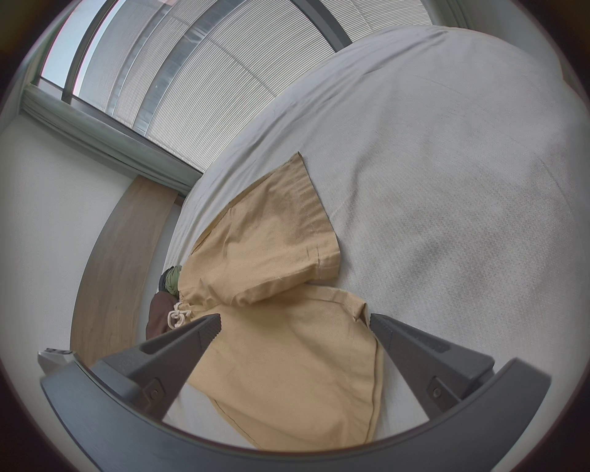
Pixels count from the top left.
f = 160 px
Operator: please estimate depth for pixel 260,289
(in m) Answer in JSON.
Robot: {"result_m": 0.142}
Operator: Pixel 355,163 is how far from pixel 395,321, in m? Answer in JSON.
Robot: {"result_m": 0.174}
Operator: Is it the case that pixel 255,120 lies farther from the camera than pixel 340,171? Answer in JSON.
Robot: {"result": true}
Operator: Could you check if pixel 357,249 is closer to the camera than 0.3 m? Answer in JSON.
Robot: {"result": true}
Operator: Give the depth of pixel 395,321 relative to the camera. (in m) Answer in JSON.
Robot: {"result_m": 0.072}
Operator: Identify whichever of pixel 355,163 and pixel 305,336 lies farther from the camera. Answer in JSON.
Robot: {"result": "pixel 355,163"}
